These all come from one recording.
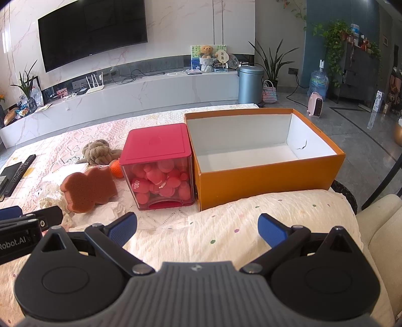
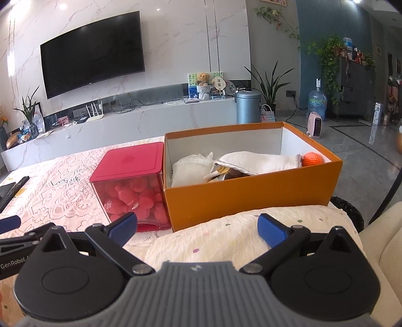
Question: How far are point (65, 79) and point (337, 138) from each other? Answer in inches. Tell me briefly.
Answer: Close to 114.4 inches.

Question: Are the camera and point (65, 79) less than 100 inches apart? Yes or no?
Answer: yes

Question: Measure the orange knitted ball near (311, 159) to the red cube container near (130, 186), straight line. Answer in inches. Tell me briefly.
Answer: Around 11.8 inches, point to point.

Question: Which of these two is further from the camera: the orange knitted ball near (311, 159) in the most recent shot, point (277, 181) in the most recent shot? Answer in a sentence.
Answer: The orange knitted ball near (311, 159) in the most recent shot is deeper.

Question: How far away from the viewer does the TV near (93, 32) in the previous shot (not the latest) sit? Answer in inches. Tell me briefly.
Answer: Maybe 48.4 inches.

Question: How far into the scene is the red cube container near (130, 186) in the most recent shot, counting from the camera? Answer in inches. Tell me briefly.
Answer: 10.2 inches.

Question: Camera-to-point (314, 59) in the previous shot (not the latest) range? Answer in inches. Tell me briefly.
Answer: 71.5 inches from the camera.

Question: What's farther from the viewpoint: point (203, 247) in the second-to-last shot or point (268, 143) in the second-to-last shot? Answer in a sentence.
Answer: Point (268, 143) in the second-to-last shot is deeper.

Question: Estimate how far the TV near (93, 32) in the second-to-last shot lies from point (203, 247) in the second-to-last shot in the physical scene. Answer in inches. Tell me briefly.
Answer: 79.5 inches

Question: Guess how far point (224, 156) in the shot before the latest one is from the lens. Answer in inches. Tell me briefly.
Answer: Approximately 17.8 inches.

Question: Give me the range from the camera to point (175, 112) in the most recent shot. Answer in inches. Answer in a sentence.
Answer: It's 68.4 inches away.

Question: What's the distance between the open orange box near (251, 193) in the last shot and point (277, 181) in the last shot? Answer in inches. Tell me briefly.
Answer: About 1.4 inches apart.

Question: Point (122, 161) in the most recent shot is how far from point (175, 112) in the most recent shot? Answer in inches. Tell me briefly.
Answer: Close to 61.0 inches.

